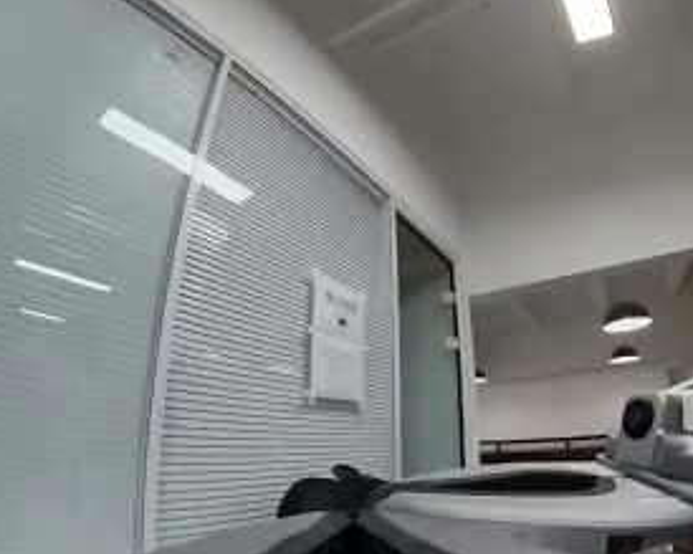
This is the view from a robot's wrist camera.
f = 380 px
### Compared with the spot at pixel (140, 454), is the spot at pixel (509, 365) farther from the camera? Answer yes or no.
yes

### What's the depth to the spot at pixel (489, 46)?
8.4 feet

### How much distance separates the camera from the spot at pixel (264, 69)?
5.2 feet

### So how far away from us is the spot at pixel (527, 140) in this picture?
9.8 feet

